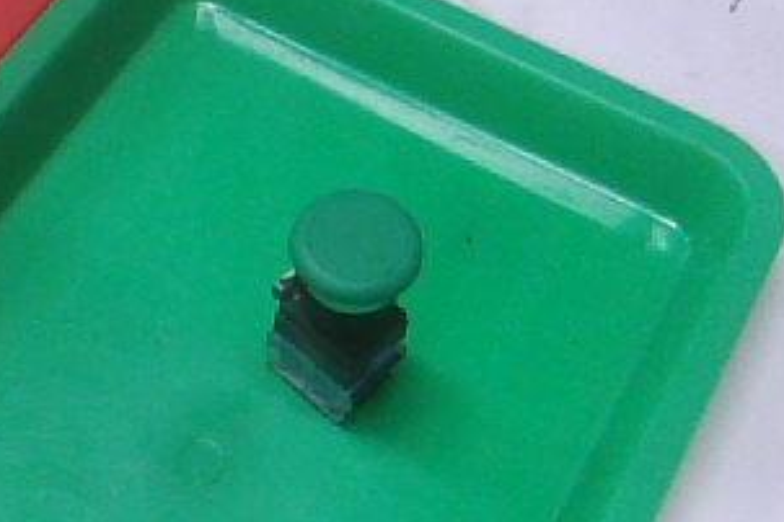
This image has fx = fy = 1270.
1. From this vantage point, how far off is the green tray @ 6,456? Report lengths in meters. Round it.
Roughly 0.40 meters
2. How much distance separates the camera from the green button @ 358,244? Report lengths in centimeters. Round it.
Roughly 36 centimeters
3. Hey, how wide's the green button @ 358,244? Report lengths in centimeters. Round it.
Roughly 4 centimeters
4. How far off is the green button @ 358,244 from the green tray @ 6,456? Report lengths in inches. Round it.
Roughly 5 inches
